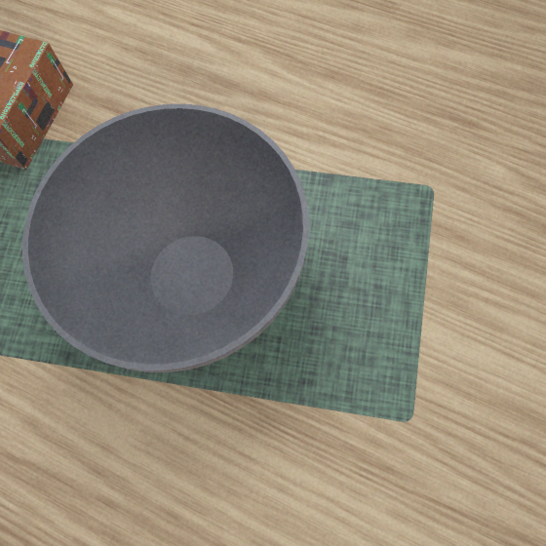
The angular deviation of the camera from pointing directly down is 20°.
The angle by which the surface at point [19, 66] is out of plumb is 90°.
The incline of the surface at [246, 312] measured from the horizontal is 50°.
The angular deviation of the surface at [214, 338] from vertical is 38°.
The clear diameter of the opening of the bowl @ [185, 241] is 8 inches.
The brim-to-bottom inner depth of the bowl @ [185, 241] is 4 inches.
